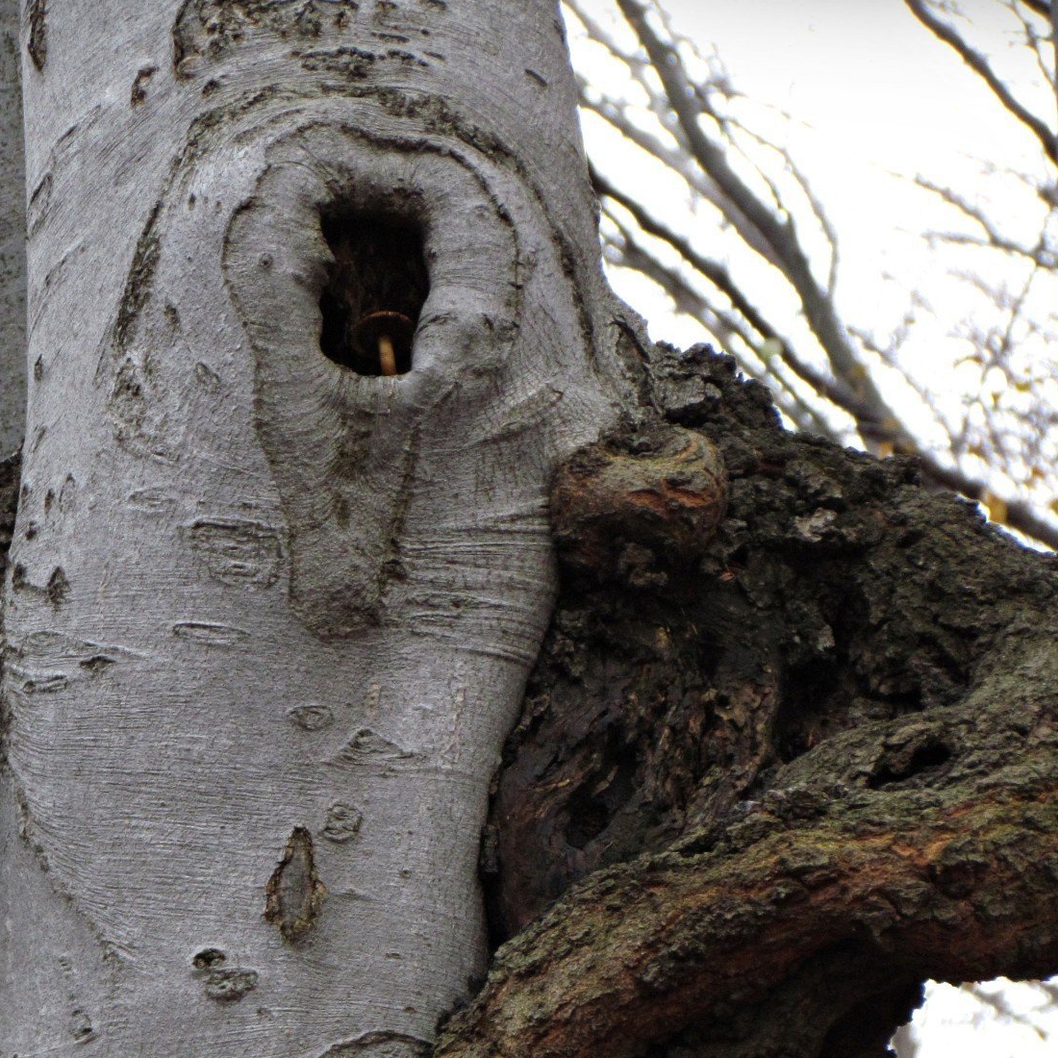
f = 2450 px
Input: Range to the small hole in burl @ (x=372, y=288), in m? Format: JSON
Output: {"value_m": 1.41}
Input: Range to the point at (x=327, y=436), in m? Format: JSON
Output: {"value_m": 1.32}
Input: Range to the point at (x=141, y=692), in m? Format: JSON
Output: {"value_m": 1.30}
Input: Range to the point at (x=468, y=400), in m? Format: JSON
Output: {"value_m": 1.35}
Input: Range to the point at (x=172, y=228), in m? Format: JSON
Output: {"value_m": 1.36}
